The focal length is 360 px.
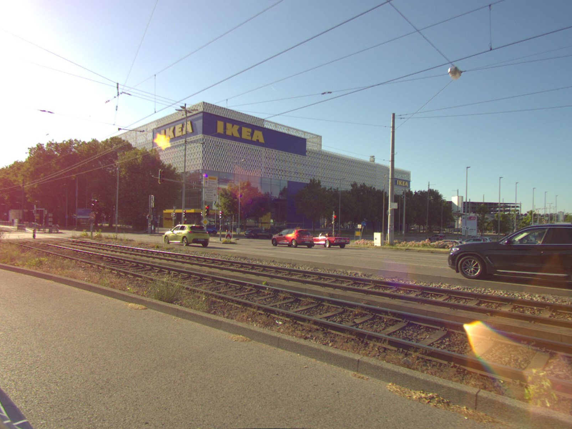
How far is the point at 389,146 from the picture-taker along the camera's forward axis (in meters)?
32.9

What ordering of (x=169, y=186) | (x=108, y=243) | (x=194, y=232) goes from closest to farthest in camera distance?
(x=194, y=232)
(x=108, y=243)
(x=169, y=186)

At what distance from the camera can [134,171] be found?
70.7 metres

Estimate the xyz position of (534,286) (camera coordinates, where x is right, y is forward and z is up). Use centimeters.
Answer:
(600, 885, -170)

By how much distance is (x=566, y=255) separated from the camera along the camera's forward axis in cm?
943

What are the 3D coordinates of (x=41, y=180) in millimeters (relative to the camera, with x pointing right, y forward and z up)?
(-53599, 76387, 7205)

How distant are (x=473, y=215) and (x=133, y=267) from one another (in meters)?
80.8

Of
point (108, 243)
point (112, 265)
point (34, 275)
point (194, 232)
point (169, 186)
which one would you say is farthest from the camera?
point (169, 186)

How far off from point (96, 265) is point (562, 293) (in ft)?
46.0

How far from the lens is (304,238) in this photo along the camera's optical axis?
1062 inches

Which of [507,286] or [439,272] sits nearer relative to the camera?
[507,286]

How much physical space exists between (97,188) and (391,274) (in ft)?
256

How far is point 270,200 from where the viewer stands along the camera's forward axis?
7853 cm

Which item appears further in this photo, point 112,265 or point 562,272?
point 112,265

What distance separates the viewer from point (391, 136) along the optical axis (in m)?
32.7

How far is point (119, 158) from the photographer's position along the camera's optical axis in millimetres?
73078

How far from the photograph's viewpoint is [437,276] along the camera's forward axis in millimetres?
10431

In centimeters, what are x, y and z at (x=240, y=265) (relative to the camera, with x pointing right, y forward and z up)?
(-182, 1419, -196)

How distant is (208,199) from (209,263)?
21.9 meters

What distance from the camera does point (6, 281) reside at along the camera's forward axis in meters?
7.81

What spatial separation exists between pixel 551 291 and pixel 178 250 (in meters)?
17.2

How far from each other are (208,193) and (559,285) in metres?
29.6

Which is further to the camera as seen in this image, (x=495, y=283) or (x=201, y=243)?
(x=201, y=243)
